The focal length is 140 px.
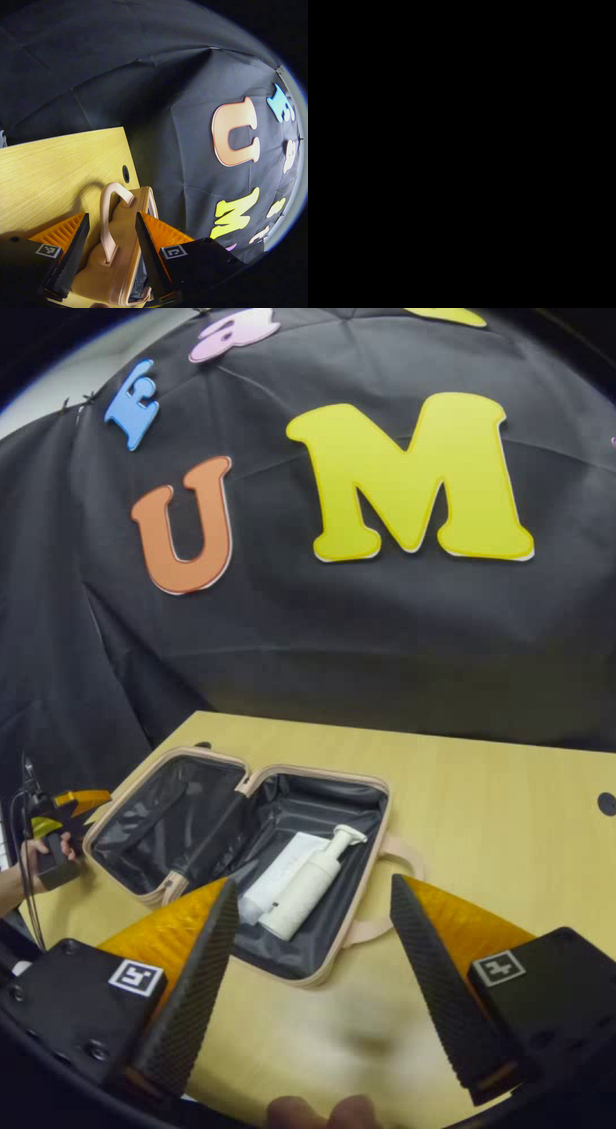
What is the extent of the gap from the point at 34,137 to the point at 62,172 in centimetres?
40.0

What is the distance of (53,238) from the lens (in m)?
0.06

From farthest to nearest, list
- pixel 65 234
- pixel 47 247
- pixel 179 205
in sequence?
pixel 179 205, pixel 65 234, pixel 47 247

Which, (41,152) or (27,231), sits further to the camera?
(41,152)

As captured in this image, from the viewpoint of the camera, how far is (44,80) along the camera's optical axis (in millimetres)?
226

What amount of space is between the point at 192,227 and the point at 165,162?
0.39 metres

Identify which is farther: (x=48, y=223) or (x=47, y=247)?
(x=48, y=223)

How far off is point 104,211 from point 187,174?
391 millimetres

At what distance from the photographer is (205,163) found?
47.3 centimetres

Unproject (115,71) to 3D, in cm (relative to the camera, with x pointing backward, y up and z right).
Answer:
(-32.0, 27.7, -9.4)

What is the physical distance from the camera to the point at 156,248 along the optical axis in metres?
0.07

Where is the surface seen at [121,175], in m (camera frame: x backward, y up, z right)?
(-0.308, -0.057, -0.076)

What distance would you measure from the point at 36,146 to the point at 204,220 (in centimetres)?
67.5

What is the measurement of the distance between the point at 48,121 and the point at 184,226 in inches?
29.28

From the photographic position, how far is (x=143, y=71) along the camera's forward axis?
1.136 feet

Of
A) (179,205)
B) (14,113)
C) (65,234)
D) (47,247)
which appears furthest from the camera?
(179,205)

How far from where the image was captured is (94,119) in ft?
1.39

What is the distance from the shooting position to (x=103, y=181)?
8.18 inches

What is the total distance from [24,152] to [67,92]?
37.9 cm

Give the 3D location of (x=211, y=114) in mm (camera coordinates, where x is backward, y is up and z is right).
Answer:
(-429, 150, 208)

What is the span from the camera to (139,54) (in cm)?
28.0

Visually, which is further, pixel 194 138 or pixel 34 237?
pixel 194 138

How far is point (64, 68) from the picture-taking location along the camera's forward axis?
22.7cm
